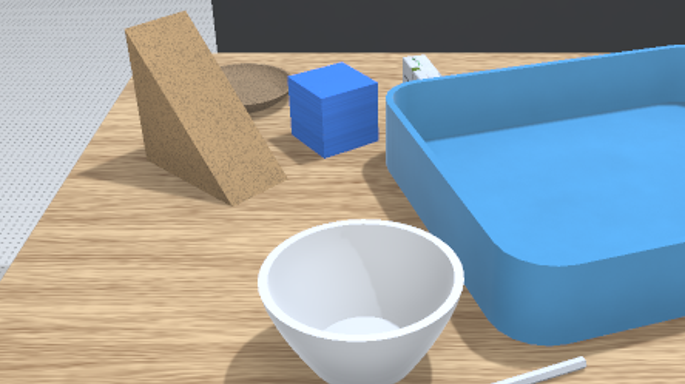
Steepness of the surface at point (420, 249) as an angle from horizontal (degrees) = 74
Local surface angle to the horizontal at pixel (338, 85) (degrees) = 2
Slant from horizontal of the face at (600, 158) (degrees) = 0
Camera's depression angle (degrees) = 31
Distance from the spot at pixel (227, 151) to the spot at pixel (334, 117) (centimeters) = 8
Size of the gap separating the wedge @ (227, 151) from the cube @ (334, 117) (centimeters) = 4
